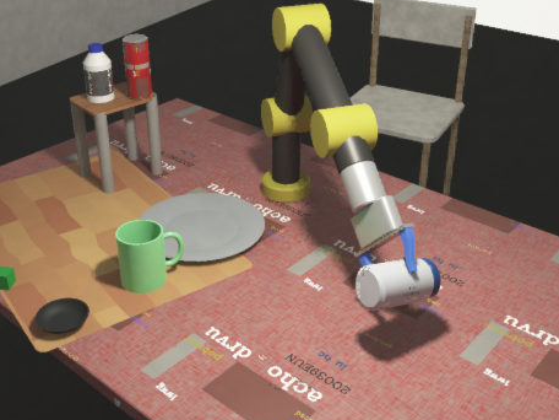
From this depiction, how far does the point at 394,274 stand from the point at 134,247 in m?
0.44

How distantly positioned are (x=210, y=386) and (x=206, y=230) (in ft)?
1.41

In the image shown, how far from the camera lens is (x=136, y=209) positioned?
153.9 cm

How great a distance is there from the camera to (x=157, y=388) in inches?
43.02

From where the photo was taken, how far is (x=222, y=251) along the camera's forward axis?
4.549ft

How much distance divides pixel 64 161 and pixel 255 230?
0.57m

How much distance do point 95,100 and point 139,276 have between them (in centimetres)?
47.1

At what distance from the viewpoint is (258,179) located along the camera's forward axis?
165.7cm

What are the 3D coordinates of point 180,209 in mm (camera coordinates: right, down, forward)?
(-208, -1, 1526)

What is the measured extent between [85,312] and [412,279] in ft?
1.78

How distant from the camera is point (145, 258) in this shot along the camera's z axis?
1254 mm

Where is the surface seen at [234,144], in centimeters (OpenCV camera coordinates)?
(-11.3, -16.5, 181.7)

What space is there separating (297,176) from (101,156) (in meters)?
0.42

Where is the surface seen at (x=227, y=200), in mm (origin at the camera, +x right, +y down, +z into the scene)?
(-111, -20, 1548)

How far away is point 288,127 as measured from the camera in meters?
1.49

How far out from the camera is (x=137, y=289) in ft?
4.21

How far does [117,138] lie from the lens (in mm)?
1845

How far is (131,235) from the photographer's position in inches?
51.68
